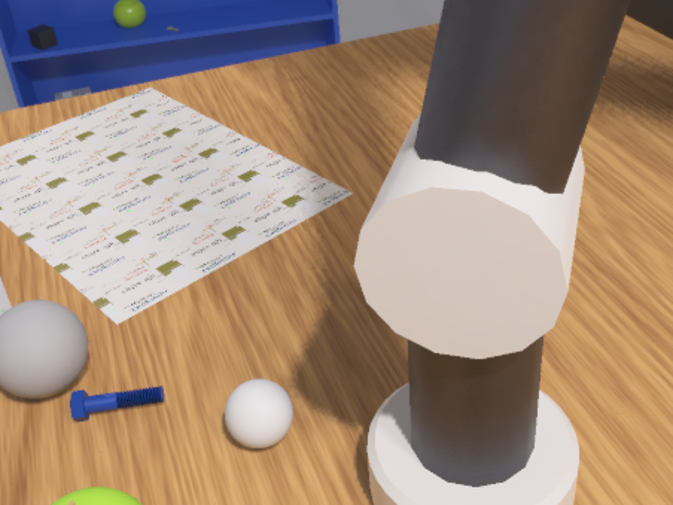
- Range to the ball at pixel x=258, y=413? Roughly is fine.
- 45 centimetres
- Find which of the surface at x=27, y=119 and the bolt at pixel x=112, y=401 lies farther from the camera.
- the surface at x=27, y=119
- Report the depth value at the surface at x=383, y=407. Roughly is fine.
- 44 centimetres
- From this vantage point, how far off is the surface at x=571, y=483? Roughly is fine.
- 40 centimetres
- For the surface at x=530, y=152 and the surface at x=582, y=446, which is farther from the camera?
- the surface at x=582, y=446
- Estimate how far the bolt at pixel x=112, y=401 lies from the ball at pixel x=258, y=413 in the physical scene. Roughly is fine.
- 10 centimetres
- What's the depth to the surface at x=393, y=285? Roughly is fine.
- 32 centimetres
